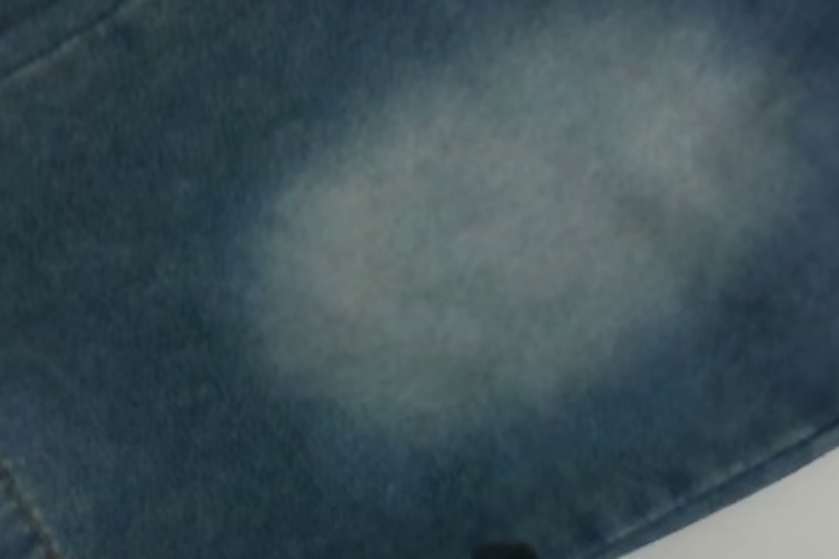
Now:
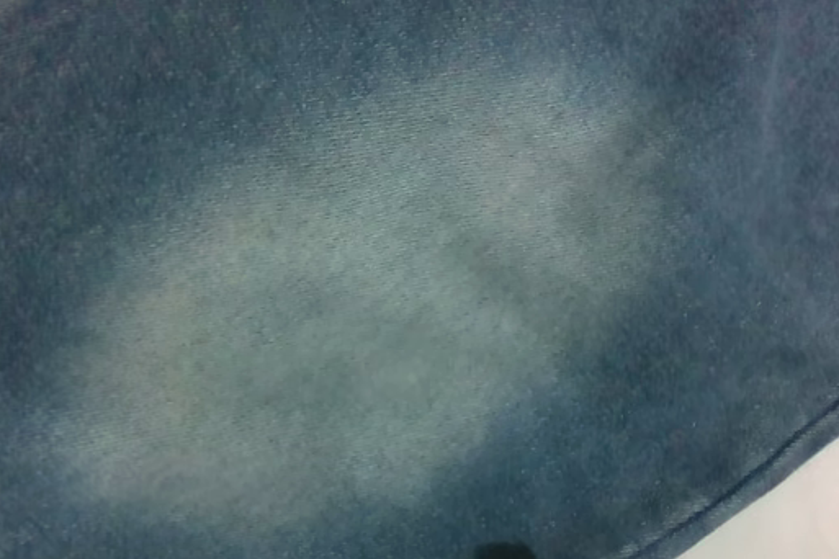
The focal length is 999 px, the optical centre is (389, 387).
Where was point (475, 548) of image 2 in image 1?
[602, 446]
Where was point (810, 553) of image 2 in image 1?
out of view
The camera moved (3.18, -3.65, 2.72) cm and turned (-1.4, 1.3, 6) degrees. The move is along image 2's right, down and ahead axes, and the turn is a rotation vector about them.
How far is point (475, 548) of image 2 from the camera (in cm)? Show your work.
Match in image 1: (602, 446)
Lens distortion: small
Without the rotation = (602, 446) rotated by (1.4, -1.3, -6) degrees = (582, 400)
Disparity in y = 400 - 548 = -148 px
Pixels from centre = 400 - 387 = 13 px
Depth = (focal length * move down - pixels from centre * move ahead) / disparity = (999 * (-3.65) - 13 * 2.72) / (-148) = (-3646.35 - 35.36) / (-148) = -3681.71 / (-148) = 24.9 cm
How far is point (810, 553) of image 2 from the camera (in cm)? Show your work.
Match in image 1: out of view, so can't triangulate
Depth by eye ~ 27.0 cm
